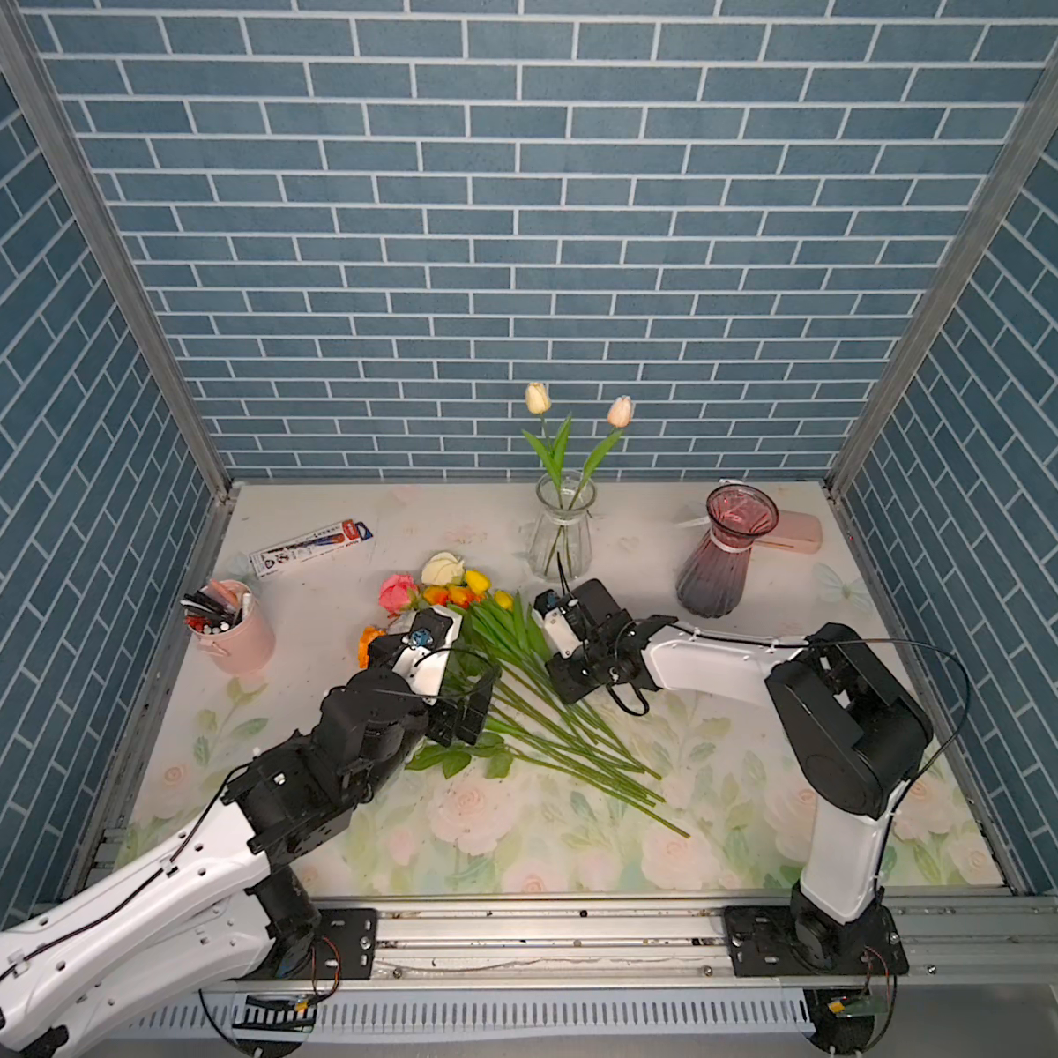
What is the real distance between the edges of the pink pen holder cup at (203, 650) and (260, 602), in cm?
9.8
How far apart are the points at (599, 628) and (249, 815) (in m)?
0.420
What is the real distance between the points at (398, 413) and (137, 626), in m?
0.539
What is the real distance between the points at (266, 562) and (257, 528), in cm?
10.9
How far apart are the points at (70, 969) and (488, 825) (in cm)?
50.2
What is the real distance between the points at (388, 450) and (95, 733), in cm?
63.7
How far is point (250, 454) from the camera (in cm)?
122.4
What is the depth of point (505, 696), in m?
0.941
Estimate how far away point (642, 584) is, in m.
1.080
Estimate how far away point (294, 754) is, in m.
0.567
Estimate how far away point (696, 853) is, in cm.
82.4
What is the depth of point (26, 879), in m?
0.762
